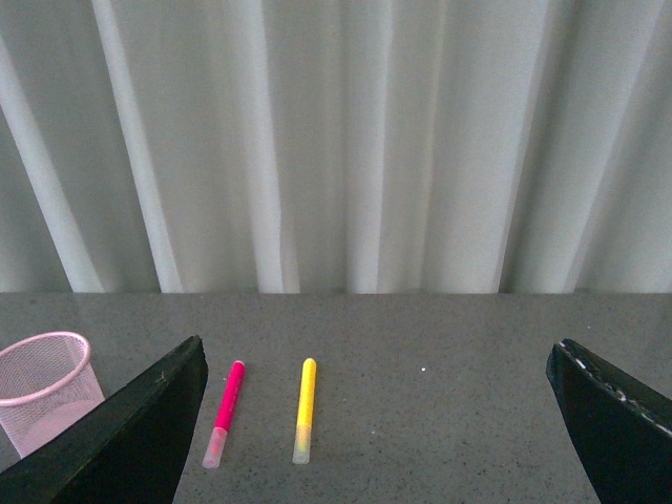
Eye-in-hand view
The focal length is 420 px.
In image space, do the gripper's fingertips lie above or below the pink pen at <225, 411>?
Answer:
The gripper's fingertips appear above the pink pen at <225, 411> in the image.
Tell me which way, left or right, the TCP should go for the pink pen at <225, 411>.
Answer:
Left, I think.
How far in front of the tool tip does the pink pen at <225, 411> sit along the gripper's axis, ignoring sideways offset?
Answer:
22.1 cm from the fingertips.
